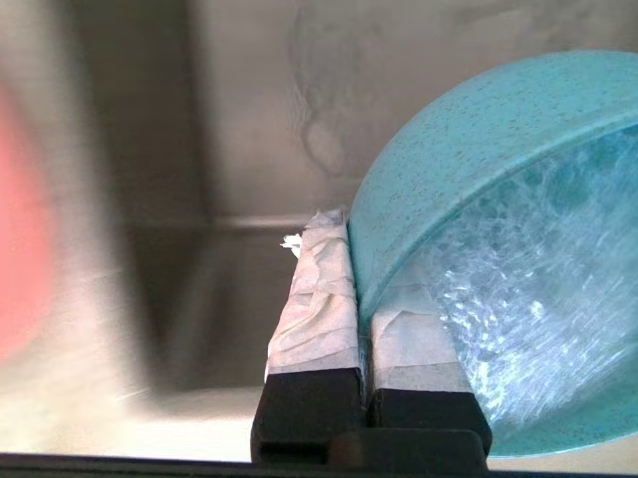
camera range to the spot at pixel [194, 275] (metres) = 0.354
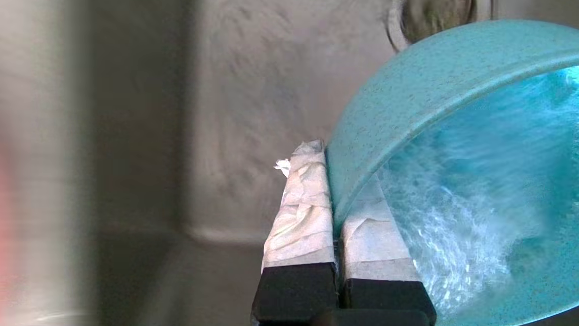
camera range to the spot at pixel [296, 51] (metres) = 0.344
